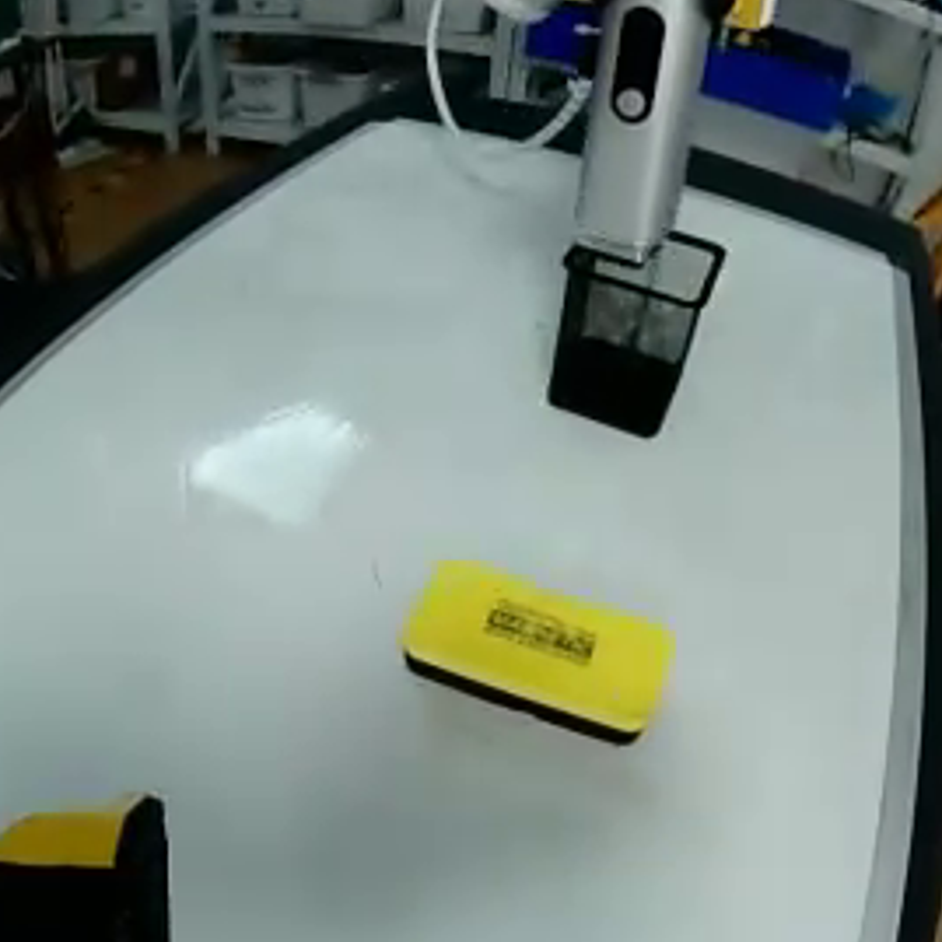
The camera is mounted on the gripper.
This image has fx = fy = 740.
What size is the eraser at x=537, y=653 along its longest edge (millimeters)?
110 millimeters

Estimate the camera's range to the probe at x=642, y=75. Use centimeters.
29.5 centimeters

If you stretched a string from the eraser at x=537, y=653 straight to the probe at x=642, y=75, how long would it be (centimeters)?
25.9 centimeters

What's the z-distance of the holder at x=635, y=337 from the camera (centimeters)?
39.3 centimeters

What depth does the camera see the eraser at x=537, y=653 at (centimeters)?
29.9 centimeters

